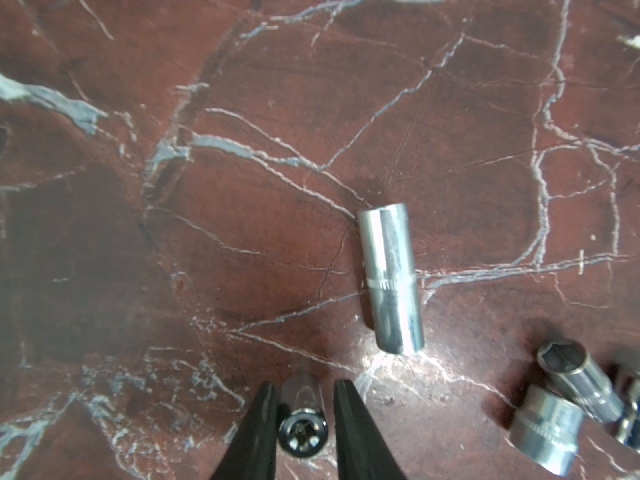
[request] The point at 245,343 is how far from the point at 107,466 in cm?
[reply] About 7.2 cm
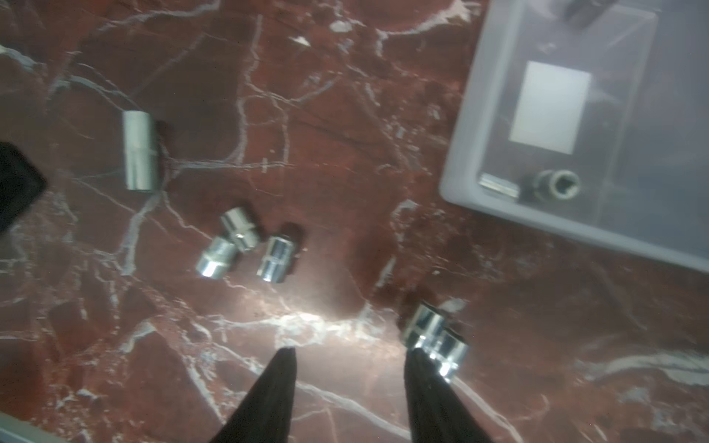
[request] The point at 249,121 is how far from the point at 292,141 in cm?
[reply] About 3.3 cm
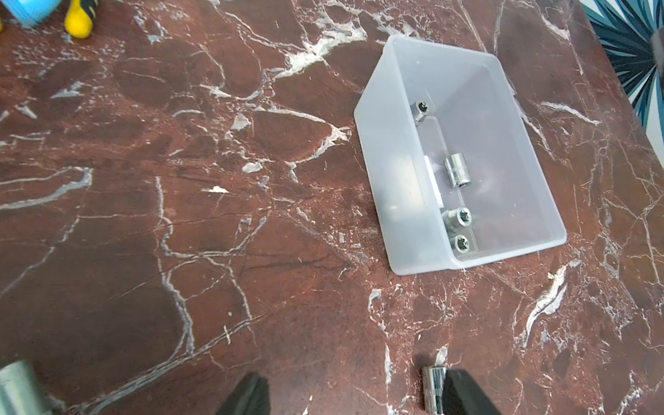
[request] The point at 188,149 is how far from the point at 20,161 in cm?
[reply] About 7.7 cm
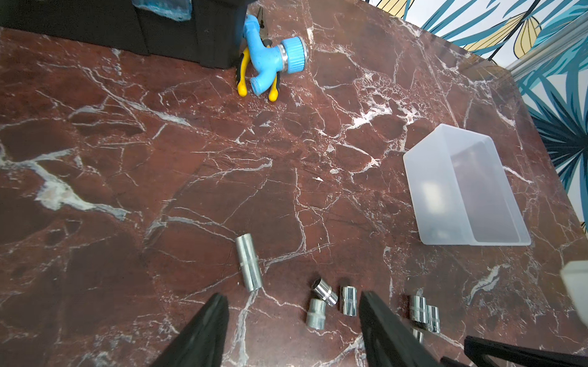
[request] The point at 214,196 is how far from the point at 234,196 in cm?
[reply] About 2.0 cm
